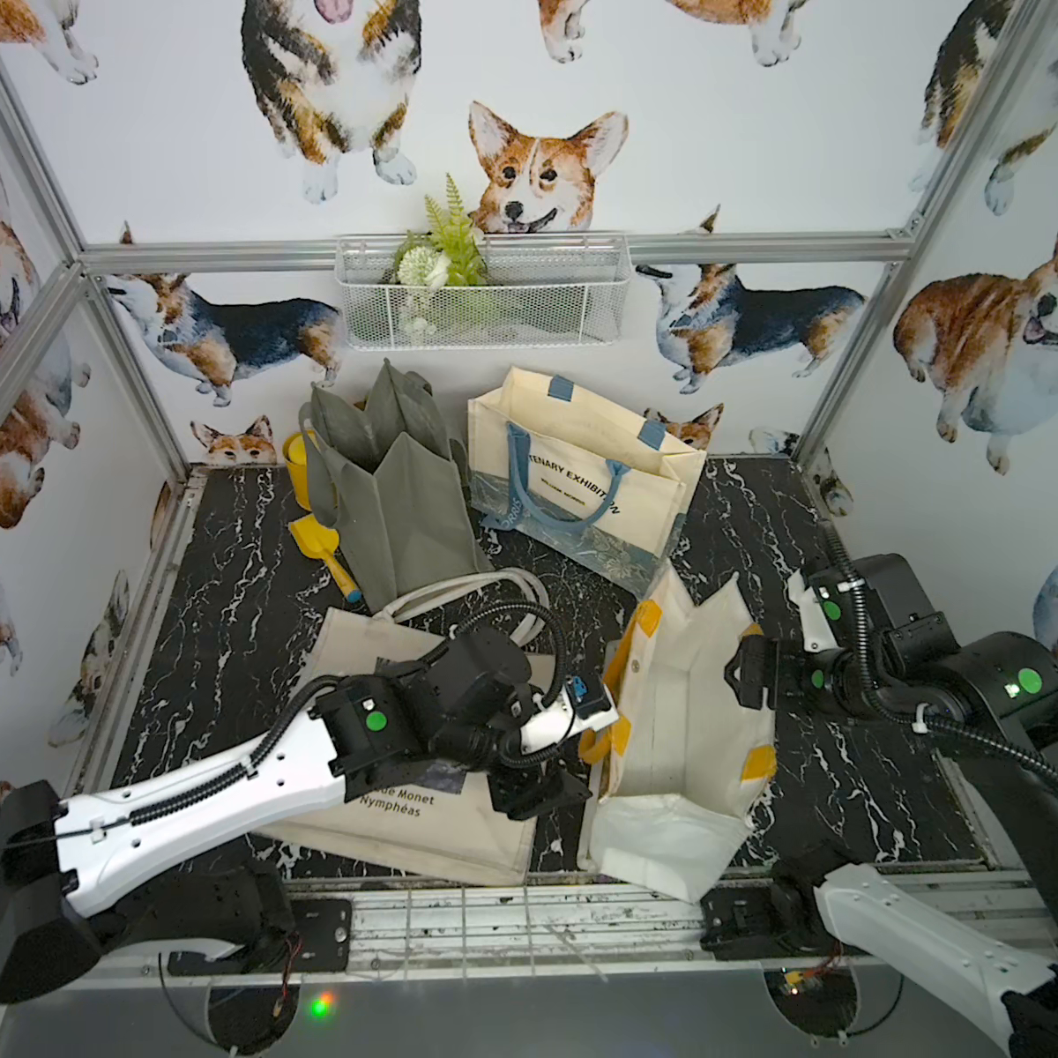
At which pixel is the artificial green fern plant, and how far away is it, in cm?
(448, 254), 83.4 cm
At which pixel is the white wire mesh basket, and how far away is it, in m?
(538, 289), 0.860 m
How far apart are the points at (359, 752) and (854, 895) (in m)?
0.496
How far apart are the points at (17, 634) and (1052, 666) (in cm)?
99.4
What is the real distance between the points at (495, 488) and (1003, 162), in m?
0.787
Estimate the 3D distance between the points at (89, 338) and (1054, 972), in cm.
127.9
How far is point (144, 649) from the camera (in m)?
1.018
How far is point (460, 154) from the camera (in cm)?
86.6
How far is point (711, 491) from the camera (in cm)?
120.3
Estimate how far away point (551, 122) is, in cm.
84.3
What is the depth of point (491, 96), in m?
0.811
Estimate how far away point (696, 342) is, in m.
1.103
